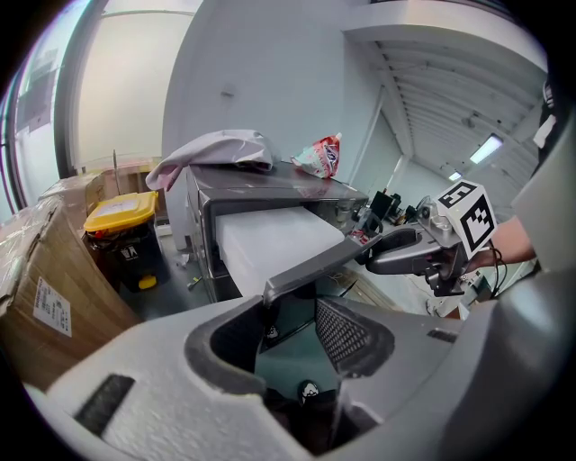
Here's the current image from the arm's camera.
between the point at (x=257, y=326) and the point at (x=369, y=122) which is further from camera
point at (x=369, y=122)

Can you tell how far the point at (x=215, y=247) is from the camera? (Unit: centimetres) Digits only.
18.8

What's the spatial distance between the point at (x=215, y=247) and the point at (x=229, y=239)? (Unit: centimetres) Digits only.
6.2

Of the point at (x=229, y=239) and the point at (x=407, y=192), which lies nearer to the camera?
point at (x=229, y=239)

